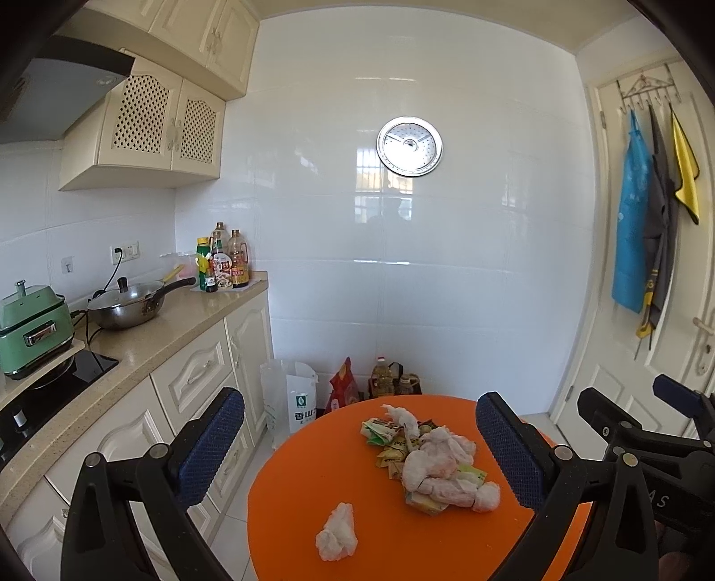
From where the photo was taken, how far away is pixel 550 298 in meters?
1.24

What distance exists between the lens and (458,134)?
104.1 centimetres

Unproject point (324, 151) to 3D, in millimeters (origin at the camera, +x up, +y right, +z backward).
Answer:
(665, -140, -1118)

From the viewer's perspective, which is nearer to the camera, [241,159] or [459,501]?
[459,501]

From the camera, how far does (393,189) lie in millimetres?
1157

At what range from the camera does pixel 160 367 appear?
616mm

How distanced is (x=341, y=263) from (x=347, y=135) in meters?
0.59

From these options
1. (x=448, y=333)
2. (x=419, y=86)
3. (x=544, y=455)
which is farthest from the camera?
(x=448, y=333)

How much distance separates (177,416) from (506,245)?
1502 millimetres

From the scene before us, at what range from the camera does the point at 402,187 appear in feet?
3.77

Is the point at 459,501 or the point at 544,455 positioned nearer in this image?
the point at 544,455

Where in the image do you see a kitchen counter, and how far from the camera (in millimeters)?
(148, 344), 623 millimeters

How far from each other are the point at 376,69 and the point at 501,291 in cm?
123.5

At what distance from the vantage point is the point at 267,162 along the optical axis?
1146 millimetres

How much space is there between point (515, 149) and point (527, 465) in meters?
1.42

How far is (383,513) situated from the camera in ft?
1.08

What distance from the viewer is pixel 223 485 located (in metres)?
0.84

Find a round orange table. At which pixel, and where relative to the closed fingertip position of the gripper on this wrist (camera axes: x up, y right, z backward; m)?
(291, 492), offset (-0.265, -0.100, -0.223)

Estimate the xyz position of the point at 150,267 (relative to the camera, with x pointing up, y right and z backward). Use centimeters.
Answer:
(16.2, -99.8, -109.0)
